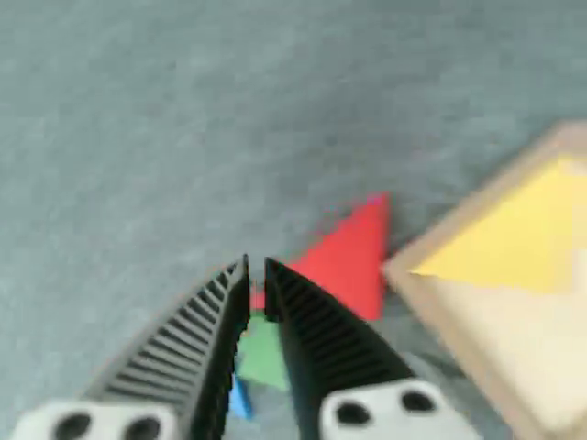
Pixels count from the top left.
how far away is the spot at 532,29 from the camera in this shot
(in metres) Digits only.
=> 0.204
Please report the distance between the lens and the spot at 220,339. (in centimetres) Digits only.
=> 9.6
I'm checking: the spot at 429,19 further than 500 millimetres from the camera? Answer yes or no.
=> No.
